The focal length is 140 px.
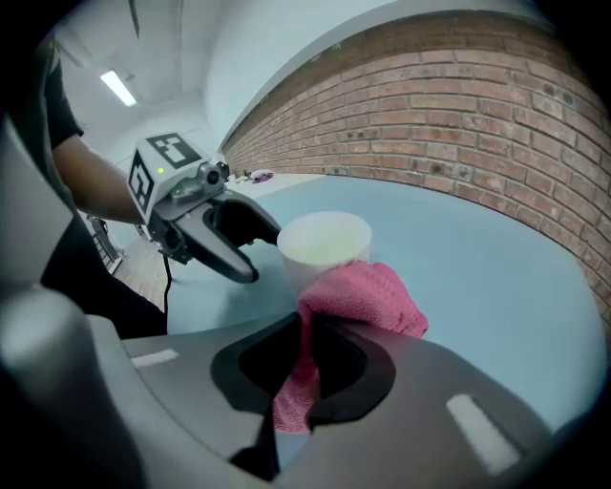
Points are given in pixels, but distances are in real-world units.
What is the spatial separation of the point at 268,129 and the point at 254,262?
131.4cm

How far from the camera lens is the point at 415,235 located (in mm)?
237

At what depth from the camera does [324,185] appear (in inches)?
23.67

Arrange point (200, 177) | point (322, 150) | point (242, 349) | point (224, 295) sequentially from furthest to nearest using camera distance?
1. point (322, 150)
2. point (224, 295)
3. point (200, 177)
4. point (242, 349)

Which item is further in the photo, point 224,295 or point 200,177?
point 224,295

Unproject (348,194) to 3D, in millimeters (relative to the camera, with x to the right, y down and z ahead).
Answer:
(138, -168, 467)

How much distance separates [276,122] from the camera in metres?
0.916

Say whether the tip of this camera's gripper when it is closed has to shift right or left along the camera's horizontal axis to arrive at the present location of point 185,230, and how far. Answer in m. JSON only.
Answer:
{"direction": "left", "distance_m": 0.101}

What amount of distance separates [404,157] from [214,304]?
70.7 cm

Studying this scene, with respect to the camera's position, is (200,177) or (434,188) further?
(434,188)

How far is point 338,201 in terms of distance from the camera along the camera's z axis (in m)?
0.423

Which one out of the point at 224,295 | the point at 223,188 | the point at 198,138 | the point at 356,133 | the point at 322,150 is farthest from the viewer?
the point at 198,138

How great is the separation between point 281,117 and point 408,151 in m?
0.918

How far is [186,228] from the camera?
10.5cm

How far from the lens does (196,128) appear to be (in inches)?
91.46

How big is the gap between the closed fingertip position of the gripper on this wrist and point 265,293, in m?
0.103

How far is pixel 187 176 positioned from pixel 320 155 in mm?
816

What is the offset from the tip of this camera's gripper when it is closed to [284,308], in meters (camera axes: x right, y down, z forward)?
(-0.023, 0.027, 0.060)

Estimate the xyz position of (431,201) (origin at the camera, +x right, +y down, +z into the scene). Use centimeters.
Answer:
(36.1, -12.3, 34.1)

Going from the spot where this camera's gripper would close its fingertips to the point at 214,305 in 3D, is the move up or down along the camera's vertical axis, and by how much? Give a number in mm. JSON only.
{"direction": "down", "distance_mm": 41}

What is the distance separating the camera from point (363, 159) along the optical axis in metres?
0.582

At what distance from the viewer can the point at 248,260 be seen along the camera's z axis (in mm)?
122

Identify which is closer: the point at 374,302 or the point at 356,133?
the point at 374,302

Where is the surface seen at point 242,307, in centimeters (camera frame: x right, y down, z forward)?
(-9.0, 8.7, 18.0)

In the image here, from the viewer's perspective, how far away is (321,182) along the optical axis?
659mm

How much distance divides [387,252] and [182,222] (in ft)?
0.879

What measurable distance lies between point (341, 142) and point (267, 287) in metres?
0.740
